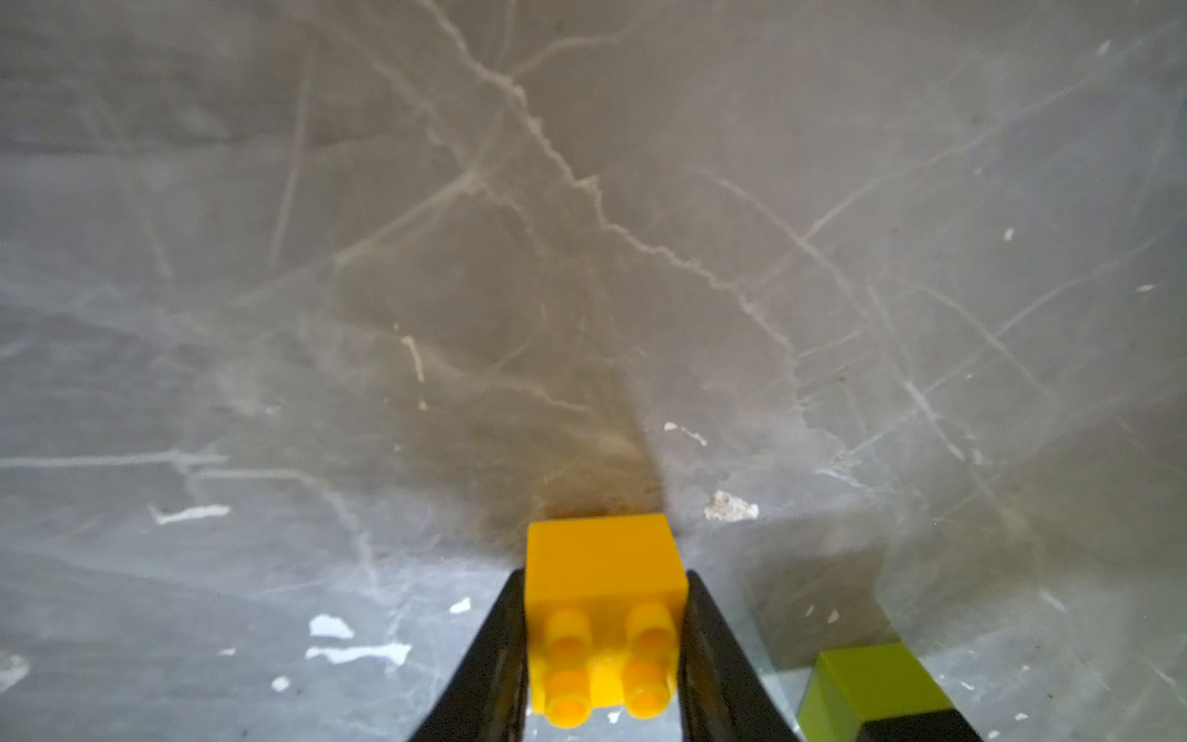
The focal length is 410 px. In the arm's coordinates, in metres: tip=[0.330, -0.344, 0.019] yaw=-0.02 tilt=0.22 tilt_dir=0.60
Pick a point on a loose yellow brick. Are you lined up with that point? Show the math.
Loose yellow brick: at (603, 552)
Spot straight below the gripper: (596, 596)
Gap right in the picture ≈ 0.001 m
Gap up in the picture ≈ 0.013 m
Picture right, in the arm's axes = (cos(yaw), sin(yaw)) = (cos(-0.02), sin(-0.02)) = (1.000, -0.020)
Picture up, in the arm's axes = (-sin(yaw), cos(yaw)) = (0.020, 1.000)
Move = gap right × picture right + gap up × picture up = 0.001 × (1.000, -0.020) + 0.013 × (0.020, 1.000) = (0.001, 0.013) m
New position = tip + move = (0.330, -0.344) + (0.001, 0.013) = (0.331, -0.331) m
Length of the move = √(0.001² + 0.013²) = 0.013 m
Lined up (within 0.02 m)? 0.013 < 0.02, so yes
